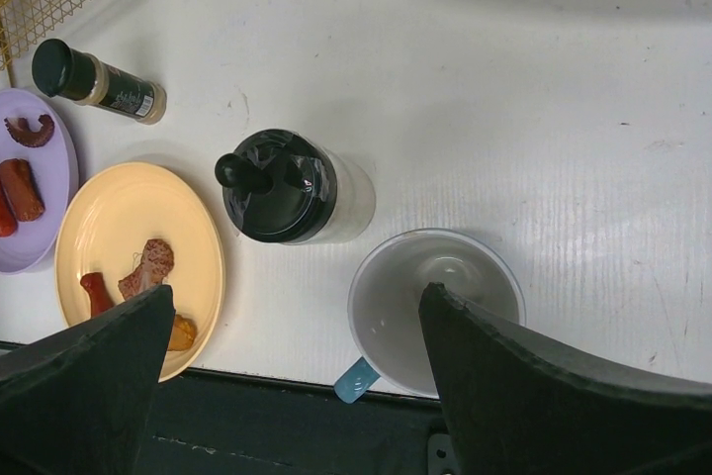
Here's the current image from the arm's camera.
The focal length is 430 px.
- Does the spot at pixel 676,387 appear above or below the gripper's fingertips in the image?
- Below.
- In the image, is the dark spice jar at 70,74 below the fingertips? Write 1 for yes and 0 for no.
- 0.
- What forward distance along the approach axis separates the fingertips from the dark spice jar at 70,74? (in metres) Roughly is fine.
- ~0.21 m.
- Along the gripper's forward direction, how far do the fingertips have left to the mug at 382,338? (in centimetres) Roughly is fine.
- ~2 cm.
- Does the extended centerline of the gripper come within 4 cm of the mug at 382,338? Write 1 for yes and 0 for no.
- 0
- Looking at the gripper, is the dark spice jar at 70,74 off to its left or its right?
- Left.
